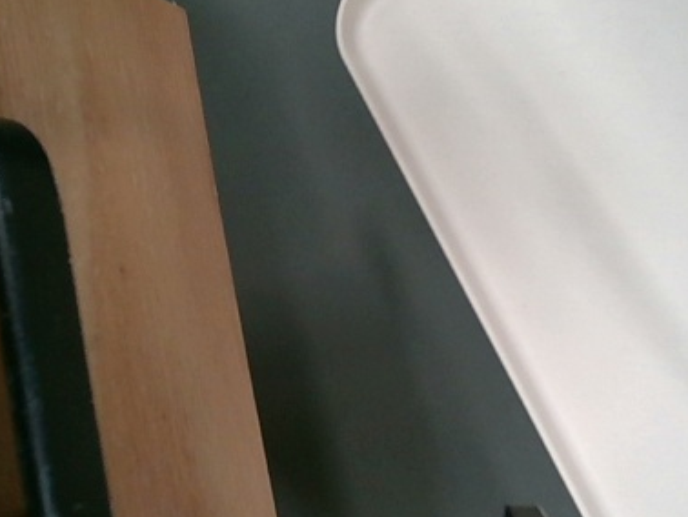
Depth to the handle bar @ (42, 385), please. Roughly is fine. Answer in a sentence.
From the lens, the handle bar @ (42, 385) is about 11 centimeters away.
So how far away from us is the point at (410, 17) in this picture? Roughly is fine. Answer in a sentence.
Judging by eye, the point at (410, 17) is 36 centimeters from the camera.
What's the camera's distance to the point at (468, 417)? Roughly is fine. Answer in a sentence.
The range from the camera to the point at (468, 417) is 35 centimeters.
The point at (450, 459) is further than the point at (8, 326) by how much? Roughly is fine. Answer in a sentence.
The point at (450, 459) is farther from the camera than the point at (8, 326) by 24 centimeters.
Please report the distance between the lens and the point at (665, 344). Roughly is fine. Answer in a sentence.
From the viewpoint of this photo, the point at (665, 344) is 31 centimeters away.
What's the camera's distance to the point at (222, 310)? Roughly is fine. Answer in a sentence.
The point at (222, 310) appears at a camera distance of 21 centimeters.
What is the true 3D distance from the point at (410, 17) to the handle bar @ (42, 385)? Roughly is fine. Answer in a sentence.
The actual distance between the point at (410, 17) and the handle bar @ (42, 385) is close to 30 centimeters.
